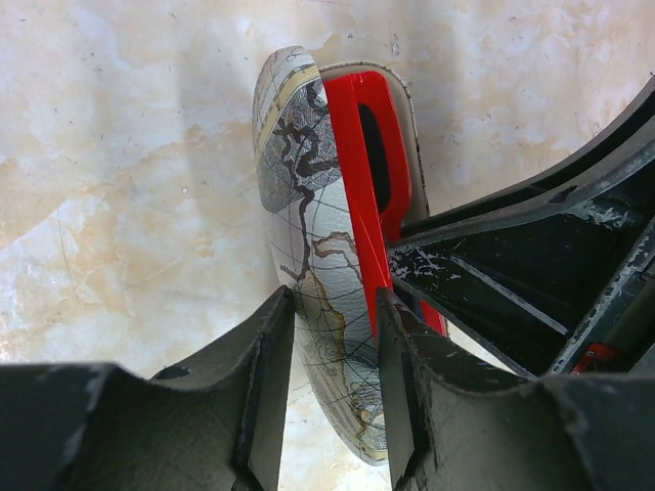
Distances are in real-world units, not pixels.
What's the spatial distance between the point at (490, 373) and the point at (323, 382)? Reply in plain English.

It comes to 8.6 cm.

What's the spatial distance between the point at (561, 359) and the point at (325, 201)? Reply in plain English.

It comes to 9.3 cm.

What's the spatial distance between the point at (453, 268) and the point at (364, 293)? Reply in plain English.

It comes to 4.0 cm.

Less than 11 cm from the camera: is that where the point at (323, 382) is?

nope

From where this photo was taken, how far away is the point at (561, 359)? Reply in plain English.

13.0 cm or so.

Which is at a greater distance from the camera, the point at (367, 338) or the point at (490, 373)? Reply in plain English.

That would be the point at (367, 338).

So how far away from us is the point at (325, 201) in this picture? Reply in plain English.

Roughly 12.6 cm from the viewpoint.

